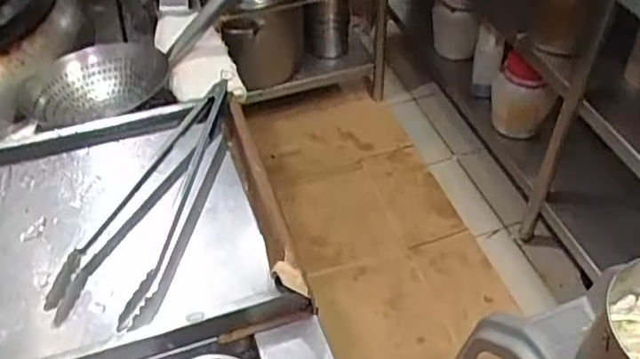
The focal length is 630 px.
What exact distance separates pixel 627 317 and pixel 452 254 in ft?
2.478

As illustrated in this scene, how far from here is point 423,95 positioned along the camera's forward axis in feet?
7.074

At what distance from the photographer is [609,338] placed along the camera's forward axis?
87.1cm

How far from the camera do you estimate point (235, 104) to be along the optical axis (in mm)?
937

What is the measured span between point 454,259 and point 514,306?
20.1 centimetres

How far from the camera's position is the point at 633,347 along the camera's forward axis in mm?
961

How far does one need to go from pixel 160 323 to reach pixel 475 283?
1131 millimetres

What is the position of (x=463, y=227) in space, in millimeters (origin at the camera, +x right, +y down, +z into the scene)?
(412, 137, 1800)

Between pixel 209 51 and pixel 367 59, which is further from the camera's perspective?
pixel 367 59

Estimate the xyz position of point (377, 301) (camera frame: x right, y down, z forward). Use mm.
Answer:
(149, 317, 1626)

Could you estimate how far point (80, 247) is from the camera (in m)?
0.779

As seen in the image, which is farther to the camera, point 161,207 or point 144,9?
point 144,9

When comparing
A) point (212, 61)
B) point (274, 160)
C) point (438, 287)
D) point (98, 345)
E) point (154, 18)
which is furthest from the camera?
point (274, 160)

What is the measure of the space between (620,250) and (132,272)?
4.617 ft

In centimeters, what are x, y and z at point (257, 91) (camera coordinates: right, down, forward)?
(-20.2, -28.5, 201.6)

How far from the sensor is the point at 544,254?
1.721 m

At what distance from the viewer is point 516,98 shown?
1.628m

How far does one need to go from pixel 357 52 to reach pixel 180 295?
5.012 ft

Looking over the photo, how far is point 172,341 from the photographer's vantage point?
2.239ft

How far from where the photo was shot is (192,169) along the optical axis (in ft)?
2.823

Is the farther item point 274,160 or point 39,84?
point 274,160

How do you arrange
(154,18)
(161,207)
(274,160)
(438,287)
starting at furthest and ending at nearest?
(274,160) > (438,287) > (154,18) > (161,207)

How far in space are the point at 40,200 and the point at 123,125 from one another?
15.8 cm
